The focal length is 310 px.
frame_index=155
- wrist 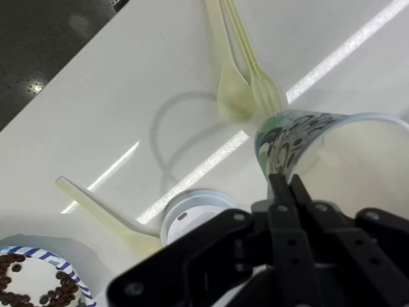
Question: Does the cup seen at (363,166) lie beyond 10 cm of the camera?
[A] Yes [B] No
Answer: A

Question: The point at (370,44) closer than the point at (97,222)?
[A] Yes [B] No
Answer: A

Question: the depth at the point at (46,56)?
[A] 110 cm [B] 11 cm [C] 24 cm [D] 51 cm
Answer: A

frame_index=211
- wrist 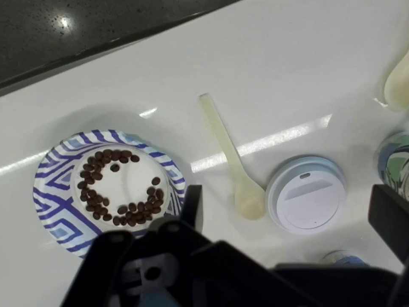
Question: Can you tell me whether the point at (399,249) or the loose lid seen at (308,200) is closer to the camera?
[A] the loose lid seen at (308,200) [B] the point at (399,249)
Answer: B

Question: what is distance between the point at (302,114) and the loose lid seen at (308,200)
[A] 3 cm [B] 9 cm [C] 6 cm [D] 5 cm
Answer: B

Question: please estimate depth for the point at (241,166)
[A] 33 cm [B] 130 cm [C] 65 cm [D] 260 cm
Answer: A

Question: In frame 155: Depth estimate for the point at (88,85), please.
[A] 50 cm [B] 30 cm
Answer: B

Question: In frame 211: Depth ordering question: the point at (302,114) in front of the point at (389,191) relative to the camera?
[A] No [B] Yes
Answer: A

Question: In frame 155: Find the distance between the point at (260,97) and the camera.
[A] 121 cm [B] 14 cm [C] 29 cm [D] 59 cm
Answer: C

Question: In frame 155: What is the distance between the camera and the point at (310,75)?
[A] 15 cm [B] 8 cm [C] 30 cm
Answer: C

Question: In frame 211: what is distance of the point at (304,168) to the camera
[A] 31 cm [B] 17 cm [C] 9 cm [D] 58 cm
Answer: A

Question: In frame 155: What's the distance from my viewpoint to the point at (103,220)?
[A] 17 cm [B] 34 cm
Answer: B

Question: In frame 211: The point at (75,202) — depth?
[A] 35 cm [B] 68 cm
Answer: A

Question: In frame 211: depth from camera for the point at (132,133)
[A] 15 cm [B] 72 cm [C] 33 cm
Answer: C

